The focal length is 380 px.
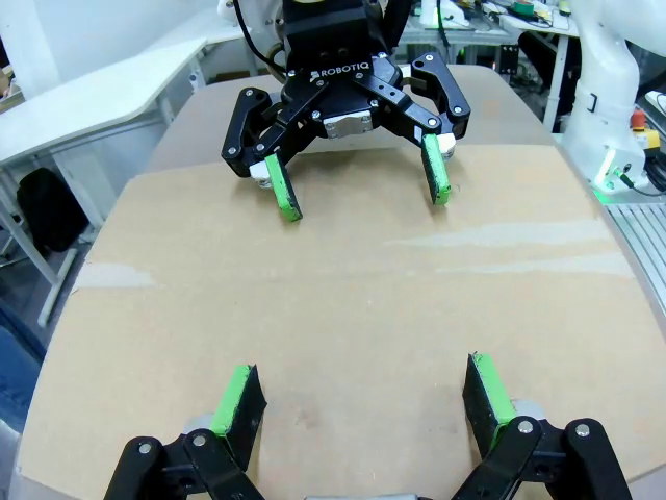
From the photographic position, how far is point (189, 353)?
170 millimetres

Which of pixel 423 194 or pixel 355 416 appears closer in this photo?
pixel 355 416

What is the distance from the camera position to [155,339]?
0.18 m

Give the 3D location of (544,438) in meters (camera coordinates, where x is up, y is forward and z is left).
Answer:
(-0.051, 0.085, -0.059)

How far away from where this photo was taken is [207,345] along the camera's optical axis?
17.3cm

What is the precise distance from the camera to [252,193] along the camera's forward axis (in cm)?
25.2

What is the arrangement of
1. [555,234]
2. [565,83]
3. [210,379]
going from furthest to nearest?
[565,83] → [555,234] → [210,379]

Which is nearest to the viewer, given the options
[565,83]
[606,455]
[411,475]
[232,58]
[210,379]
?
[606,455]

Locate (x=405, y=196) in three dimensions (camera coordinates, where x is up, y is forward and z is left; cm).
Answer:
(3.8, 23.4, -4.6)

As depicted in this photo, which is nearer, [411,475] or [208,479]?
[208,479]

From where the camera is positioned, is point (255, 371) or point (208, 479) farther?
point (255, 371)

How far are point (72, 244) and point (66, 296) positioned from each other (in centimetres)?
33.3

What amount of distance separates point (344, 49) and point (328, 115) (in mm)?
47

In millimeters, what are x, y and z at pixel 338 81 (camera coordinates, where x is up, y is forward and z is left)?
(114, 230, -4)

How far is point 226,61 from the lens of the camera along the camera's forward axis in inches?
85.11

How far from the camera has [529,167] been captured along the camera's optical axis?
24.4cm

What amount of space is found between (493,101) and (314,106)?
0.44 meters

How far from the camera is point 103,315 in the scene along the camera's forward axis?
0.19 m

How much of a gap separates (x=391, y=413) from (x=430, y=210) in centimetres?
12.6

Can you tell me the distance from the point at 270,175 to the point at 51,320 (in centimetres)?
186.0

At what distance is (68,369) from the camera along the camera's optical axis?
0.541 ft

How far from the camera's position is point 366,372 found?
6.21 inches

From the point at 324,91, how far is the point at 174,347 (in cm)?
17.5
